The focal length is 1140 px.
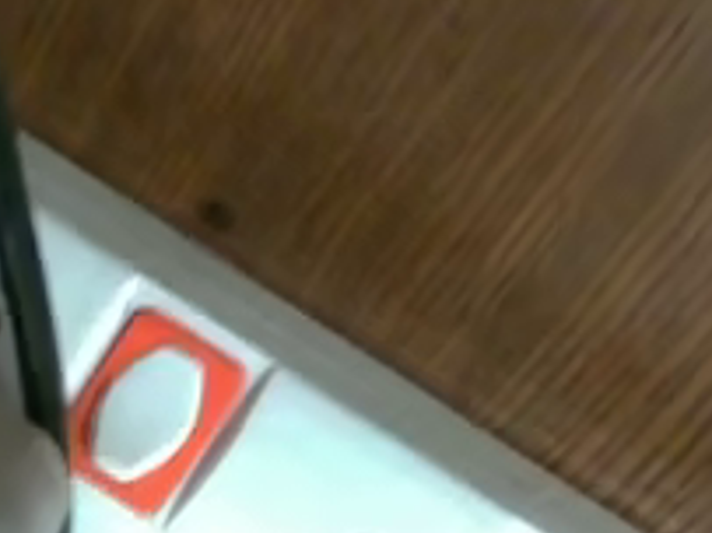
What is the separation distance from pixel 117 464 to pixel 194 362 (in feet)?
0.051

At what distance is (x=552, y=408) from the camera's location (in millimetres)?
157

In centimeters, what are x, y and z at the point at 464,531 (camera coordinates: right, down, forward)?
(1.3, 3.2, 13.9)

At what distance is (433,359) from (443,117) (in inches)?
1.32

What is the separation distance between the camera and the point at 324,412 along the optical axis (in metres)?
0.136

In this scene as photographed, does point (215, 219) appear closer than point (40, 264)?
No

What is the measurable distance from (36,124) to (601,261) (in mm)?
75

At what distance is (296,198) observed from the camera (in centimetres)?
14.8

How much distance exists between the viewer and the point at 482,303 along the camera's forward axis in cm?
15.2

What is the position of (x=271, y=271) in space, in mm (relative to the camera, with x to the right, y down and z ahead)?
(-12, 1, 152)

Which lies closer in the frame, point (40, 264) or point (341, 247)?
point (40, 264)

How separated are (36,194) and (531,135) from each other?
0.199 ft

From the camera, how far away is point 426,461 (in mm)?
139

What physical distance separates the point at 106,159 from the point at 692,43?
0.074 meters

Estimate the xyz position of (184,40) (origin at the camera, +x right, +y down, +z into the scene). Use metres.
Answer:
(-0.022, -0.028, 0.142)

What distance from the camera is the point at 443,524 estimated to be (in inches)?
5.43

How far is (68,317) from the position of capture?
13.2cm

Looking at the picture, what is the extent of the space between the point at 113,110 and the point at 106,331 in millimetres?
31

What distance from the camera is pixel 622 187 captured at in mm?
144

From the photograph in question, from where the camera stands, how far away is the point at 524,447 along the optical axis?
15.9cm
